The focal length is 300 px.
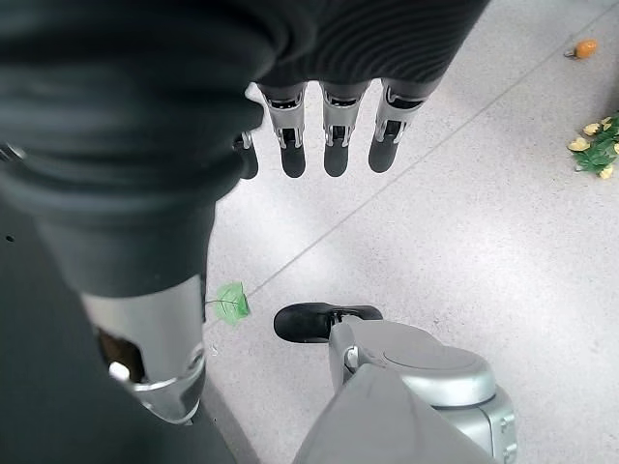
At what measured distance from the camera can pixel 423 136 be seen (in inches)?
22.66

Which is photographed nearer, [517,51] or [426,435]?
[426,435]

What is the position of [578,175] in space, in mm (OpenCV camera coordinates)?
(492, -124, 526)

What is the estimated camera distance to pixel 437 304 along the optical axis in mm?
529

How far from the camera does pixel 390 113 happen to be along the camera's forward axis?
5.45 inches

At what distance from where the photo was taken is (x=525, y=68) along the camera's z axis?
56.6 centimetres

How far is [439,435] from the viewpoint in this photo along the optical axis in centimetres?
13.9

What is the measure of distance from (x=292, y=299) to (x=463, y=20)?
1.699ft

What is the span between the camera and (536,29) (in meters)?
0.574

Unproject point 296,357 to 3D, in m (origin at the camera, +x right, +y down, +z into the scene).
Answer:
(0.003, 0.199, 0.549)

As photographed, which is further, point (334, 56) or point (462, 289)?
point (462, 289)

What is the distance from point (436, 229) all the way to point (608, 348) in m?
0.326

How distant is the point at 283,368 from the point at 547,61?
29.47 inches

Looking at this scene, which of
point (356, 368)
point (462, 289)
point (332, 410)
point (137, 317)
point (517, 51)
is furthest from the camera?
point (517, 51)

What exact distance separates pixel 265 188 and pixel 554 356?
0.575m

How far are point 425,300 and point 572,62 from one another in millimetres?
521

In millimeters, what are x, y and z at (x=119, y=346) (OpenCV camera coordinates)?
(-42, 24, 72)

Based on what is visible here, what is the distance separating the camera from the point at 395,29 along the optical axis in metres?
0.070

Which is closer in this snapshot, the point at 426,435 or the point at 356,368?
the point at 426,435

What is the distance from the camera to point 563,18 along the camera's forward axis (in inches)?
22.40

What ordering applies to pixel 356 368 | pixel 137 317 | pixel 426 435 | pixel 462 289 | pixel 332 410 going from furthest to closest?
pixel 462 289, pixel 356 368, pixel 332 410, pixel 426 435, pixel 137 317

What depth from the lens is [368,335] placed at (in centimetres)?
25.5

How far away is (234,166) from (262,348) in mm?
537
